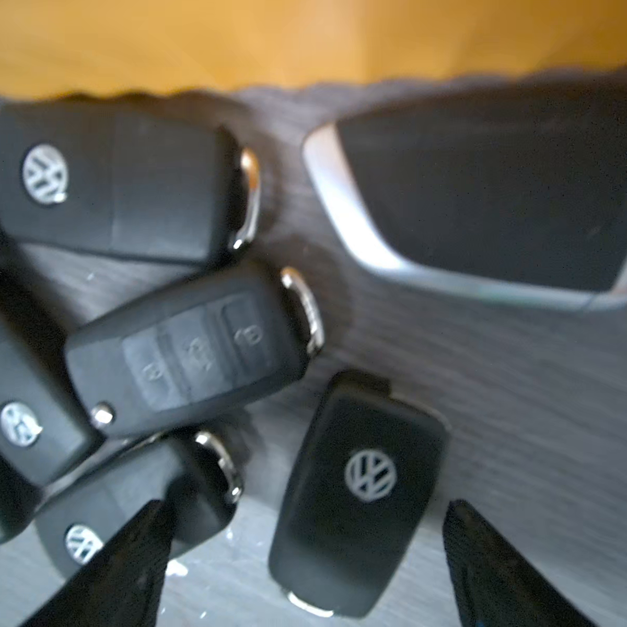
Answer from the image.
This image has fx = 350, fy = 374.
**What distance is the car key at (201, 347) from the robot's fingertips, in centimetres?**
5.3 centimetres

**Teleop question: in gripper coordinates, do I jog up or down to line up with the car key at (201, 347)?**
up

